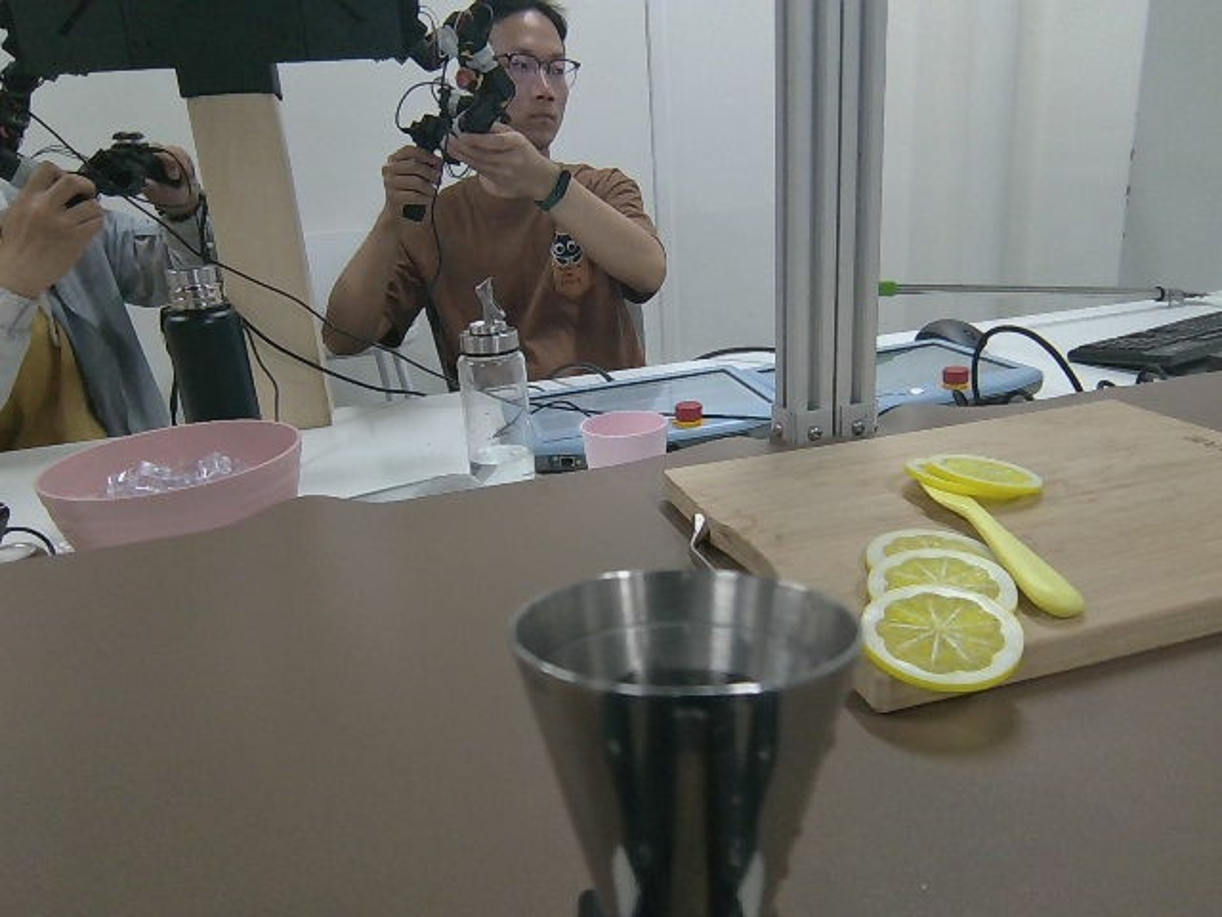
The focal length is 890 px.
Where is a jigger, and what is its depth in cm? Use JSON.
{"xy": [684, 740], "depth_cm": 15.6}
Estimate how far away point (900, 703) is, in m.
0.322
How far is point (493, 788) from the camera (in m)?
0.301
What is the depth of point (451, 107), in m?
1.135
